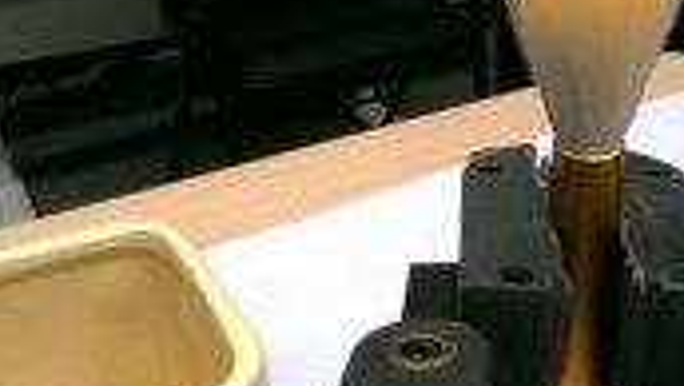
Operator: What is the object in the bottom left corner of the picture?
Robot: A pale yellow container
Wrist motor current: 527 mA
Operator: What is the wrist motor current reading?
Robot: 527 mA
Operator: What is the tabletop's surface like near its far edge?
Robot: Light wood
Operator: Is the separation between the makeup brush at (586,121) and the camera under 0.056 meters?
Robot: no
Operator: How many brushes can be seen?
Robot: One
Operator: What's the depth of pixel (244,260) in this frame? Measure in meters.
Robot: 0.418
